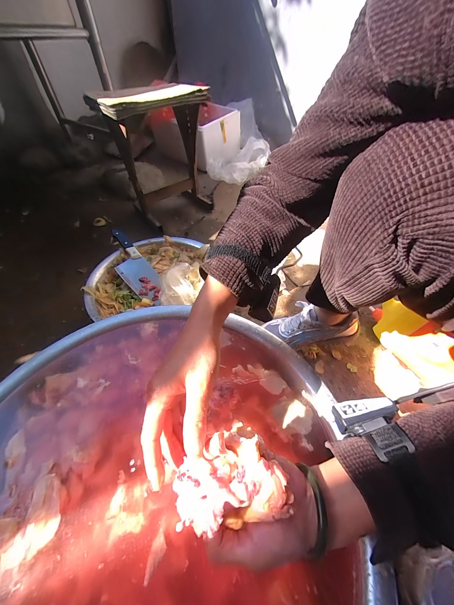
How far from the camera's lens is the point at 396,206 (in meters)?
0.182

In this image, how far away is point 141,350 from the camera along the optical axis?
41.0 cm

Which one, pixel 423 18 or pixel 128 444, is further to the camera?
pixel 128 444

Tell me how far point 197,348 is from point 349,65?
27.6cm

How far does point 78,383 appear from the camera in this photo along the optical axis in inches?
14.30

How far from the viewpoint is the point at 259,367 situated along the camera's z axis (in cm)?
40.9

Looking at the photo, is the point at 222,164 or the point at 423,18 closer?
the point at 423,18

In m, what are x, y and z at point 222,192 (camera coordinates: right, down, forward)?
(-0.022, -0.570, 1.163)

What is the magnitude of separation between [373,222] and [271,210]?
11.6 centimetres

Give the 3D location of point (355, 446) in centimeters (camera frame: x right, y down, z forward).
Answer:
(13.2, 14.8, 23.5)

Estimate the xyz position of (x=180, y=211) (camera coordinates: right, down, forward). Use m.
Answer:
(-0.218, -0.426, 1.049)

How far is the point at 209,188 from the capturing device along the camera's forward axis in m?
1.221

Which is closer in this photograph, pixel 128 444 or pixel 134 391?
pixel 128 444

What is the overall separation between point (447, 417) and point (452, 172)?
0.224 metres

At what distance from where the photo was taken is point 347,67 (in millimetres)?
183

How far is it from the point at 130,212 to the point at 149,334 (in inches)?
35.14

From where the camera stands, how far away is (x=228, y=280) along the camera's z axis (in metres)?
0.257

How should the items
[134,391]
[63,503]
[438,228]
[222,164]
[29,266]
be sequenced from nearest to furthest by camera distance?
[438,228] < [63,503] < [134,391] < [29,266] < [222,164]

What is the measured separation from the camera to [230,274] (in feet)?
0.845

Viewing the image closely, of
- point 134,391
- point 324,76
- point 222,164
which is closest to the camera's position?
point 134,391

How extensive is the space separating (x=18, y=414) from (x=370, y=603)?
0.486 metres

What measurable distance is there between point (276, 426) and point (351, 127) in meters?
0.371

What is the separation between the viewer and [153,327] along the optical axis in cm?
44.0
